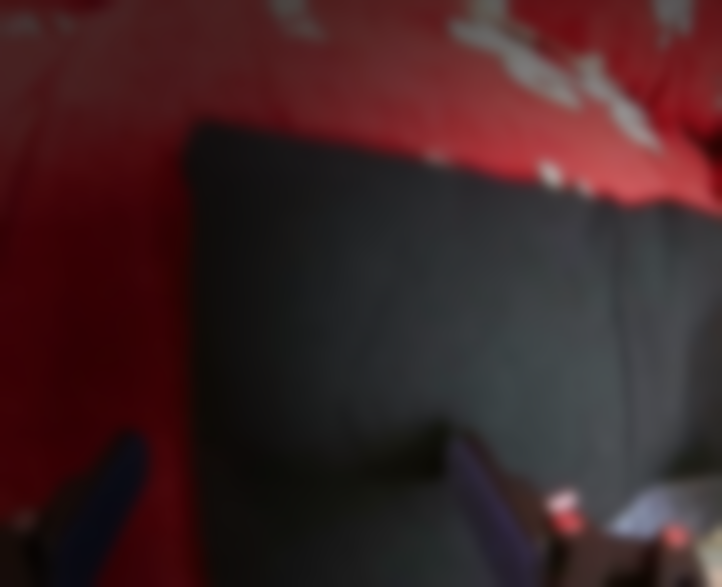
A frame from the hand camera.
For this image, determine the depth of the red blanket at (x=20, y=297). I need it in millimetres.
around 158 mm
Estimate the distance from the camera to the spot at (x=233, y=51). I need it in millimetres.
around 249 mm
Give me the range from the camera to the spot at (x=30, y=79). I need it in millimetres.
around 212 mm
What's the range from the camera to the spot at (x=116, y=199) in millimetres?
around 186 mm
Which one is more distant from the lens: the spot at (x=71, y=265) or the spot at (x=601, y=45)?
the spot at (x=601, y=45)
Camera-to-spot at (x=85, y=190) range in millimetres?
around 185 mm
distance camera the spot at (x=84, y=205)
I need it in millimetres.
around 182 mm
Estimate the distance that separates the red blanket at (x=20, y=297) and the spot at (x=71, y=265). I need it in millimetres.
around 33 mm
